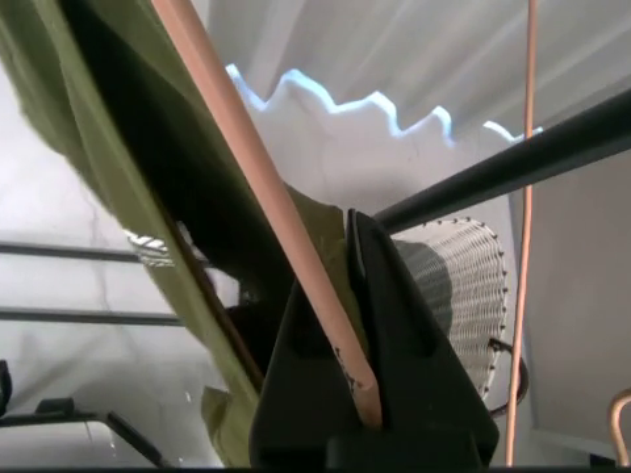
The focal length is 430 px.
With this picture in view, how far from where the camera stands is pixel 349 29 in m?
0.943

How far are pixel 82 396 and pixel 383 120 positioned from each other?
3.435 feet

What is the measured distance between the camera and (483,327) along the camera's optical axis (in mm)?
770

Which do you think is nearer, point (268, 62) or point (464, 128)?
point (268, 62)

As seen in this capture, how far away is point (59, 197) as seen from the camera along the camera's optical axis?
96.3 centimetres

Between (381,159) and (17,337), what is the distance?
1001 mm

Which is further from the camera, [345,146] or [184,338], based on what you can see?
[345,146]

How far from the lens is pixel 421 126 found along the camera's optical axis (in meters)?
1.291

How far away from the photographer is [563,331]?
118.4 cm

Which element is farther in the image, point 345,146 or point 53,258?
point 345,146

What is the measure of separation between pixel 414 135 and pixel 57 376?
1.117m

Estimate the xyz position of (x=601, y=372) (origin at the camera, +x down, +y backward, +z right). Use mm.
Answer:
(349, -1088, 733)

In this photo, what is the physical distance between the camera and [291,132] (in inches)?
45.73

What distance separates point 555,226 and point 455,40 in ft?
2.046

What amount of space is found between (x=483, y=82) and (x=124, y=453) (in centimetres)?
110.0

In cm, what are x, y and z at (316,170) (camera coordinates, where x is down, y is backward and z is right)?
(-18.2, -116.6, 0.1)

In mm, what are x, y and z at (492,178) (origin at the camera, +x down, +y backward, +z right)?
(-29, -210, 87)

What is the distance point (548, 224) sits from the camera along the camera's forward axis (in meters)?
1.243

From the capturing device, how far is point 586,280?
1.131 metres

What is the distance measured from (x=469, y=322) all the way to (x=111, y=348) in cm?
77.2

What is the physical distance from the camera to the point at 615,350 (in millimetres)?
1058
